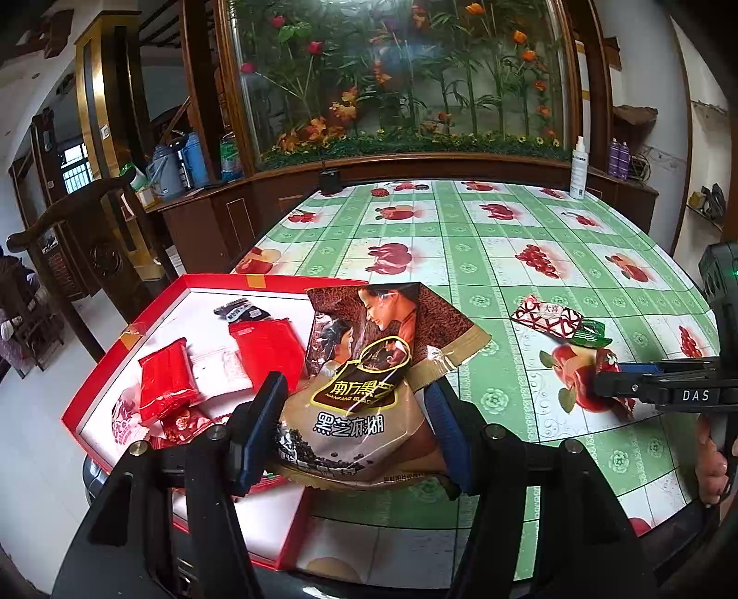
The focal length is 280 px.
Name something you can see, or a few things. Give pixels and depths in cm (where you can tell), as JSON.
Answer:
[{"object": "green fruit-print tablecloth", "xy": [485, 257], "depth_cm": 35.7}, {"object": "large brown sesame-paste bag", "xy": [364, 382], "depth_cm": 9.3}, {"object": "red tray", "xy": [99, 368]}, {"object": "small dark packet", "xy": [240, 312], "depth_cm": 27.4}, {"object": "white sachet", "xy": [221, 368], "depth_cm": 21.4}]

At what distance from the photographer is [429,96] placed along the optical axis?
3.588 feet

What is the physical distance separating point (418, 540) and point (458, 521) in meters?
0.027

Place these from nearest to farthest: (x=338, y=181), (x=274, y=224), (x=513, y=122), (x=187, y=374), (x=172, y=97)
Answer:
(x=187, y=374) < (x=274, y=224) < (x=338, y=181) < (x=513, y=122) < (x=172, y=97)

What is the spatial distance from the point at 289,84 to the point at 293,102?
0.376 feet

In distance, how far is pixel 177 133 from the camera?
136.6 cm

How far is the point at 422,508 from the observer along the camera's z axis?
0.447 ft

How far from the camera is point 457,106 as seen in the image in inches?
43.47

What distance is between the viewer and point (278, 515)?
0.136 meters

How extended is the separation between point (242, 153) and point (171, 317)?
135.3 cm

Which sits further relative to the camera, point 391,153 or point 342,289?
point 391,153

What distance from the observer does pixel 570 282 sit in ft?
0.939

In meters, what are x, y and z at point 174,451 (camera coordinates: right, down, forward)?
(-0.057, 0.048, 0.068)

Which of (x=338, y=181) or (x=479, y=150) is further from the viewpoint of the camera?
(x=479, y=150)

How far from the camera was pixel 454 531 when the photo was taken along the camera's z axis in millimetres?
119

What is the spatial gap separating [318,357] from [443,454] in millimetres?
57

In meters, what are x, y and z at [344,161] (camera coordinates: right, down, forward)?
(-0.049, -0.689, 1.271)

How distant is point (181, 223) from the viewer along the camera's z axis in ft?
4.676
